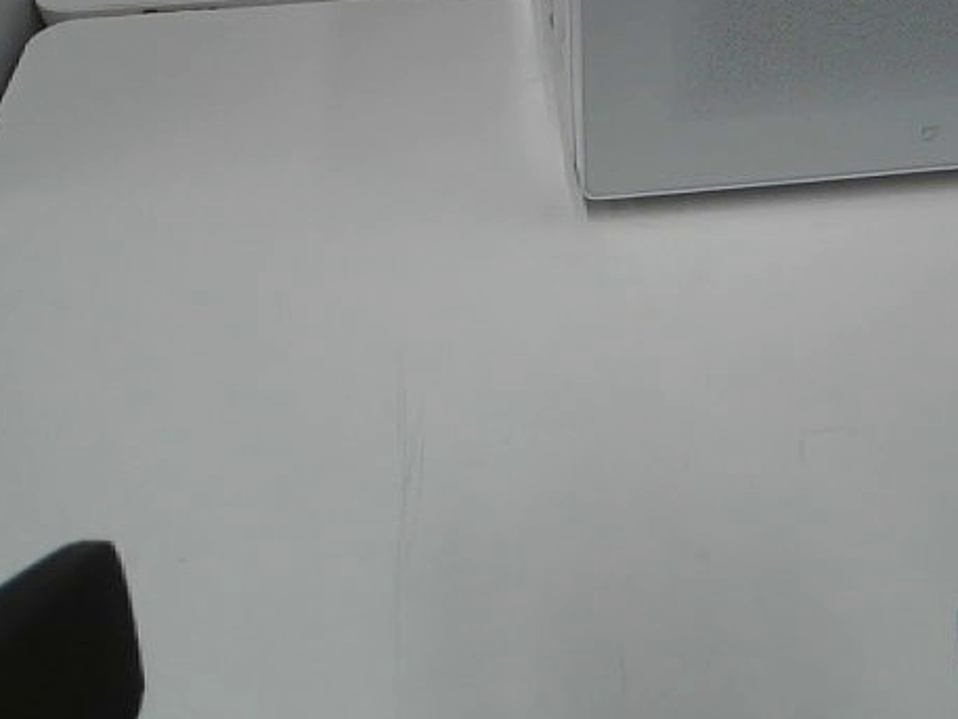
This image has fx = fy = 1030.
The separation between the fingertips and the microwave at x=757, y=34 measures 0.39 meters.
